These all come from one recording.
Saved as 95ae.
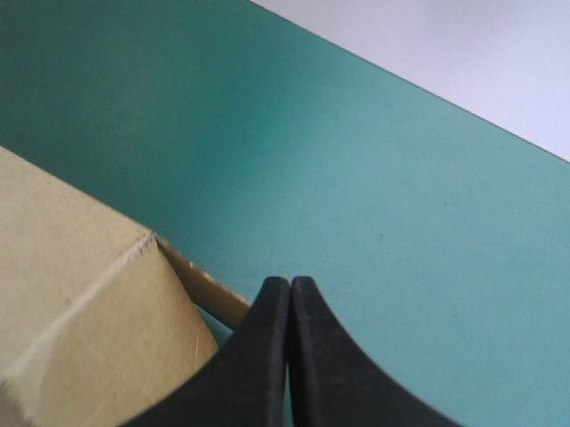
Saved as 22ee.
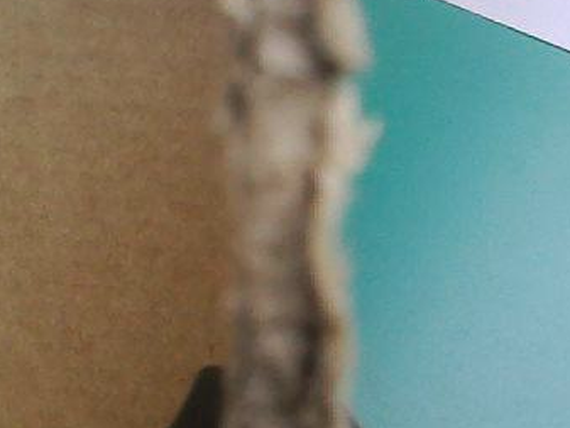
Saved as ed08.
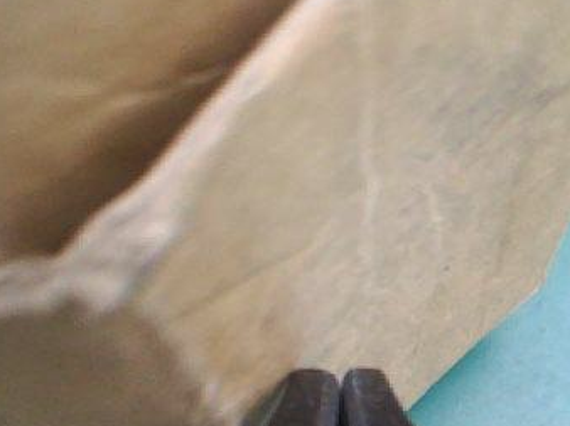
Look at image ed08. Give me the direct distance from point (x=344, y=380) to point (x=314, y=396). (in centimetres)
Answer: about 0.8 centimetres
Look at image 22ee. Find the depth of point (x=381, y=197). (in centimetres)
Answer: about 53.8 centimetres
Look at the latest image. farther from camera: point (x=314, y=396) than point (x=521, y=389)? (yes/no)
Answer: no
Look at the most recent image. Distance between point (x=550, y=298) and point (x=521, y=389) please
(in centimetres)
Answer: about 3.4 centimetres
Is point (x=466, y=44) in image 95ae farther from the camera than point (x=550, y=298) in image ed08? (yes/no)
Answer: yes
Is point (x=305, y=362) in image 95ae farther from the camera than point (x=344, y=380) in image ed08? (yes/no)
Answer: no
